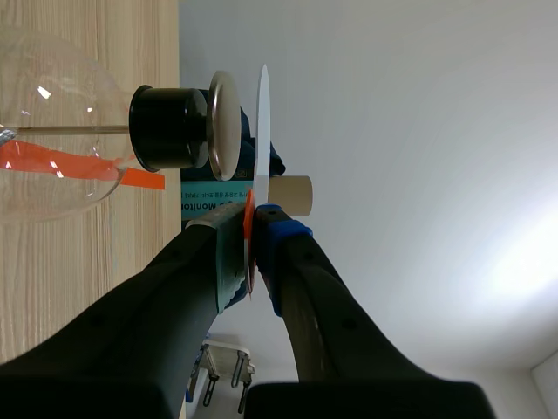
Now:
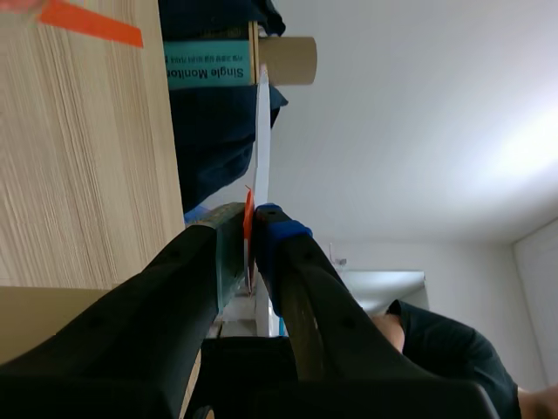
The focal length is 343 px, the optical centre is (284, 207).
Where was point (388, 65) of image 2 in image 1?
[378, 193]
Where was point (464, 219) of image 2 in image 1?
[472, 341]
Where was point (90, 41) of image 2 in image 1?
[124, 189]
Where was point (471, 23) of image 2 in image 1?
[446, 160]
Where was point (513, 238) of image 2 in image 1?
[530, 363]
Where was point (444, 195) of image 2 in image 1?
[447, 315]
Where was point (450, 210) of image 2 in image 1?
[456, 331]
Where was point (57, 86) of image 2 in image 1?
[94, 227]
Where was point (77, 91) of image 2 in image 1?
[108, 229]
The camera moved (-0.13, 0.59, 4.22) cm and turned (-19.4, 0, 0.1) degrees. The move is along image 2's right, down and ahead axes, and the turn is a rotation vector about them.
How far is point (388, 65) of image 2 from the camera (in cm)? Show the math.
In image 1: (378, 193)
Lens distortion: small
Corrected for the turn = (378, 193) rotated by (19.4, 0, -0.1) degrees = (385, 70)
Disparity in y = 70 - 65 = 5 px, too small to triangulate
Depth by eye ≈ 112.1 cm
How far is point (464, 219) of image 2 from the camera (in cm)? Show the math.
In image 1: (472, 341)
Lens distortion: small
Corrected for the turn = (472, 341) rotated by (19.4, 0, -0.1) degrees = (459, 218)
Disparity in x = 459 - 464 = -5 px, too small to triangulate
Depth by eye ≈ 209.8 cm
